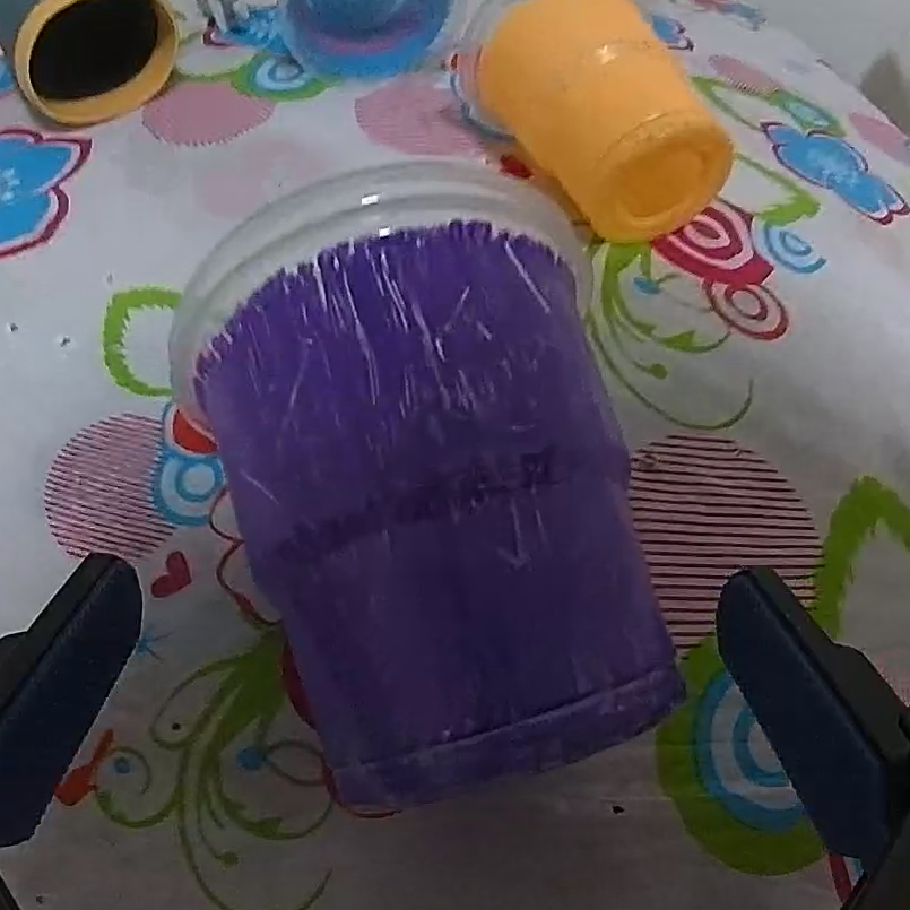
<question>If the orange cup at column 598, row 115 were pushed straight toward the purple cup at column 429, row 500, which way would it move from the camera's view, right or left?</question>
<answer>Left.</answer>
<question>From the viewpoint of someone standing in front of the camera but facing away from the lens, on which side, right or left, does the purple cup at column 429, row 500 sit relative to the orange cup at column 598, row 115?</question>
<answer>Left.</answer>
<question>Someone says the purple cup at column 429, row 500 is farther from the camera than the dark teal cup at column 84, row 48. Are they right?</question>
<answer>No.</answer>
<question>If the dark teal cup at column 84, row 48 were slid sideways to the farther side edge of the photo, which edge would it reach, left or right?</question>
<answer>Right.</answer>
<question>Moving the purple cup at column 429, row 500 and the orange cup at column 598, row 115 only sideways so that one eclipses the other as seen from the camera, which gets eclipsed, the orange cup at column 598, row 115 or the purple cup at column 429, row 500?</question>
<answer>The orange cup.</answer>
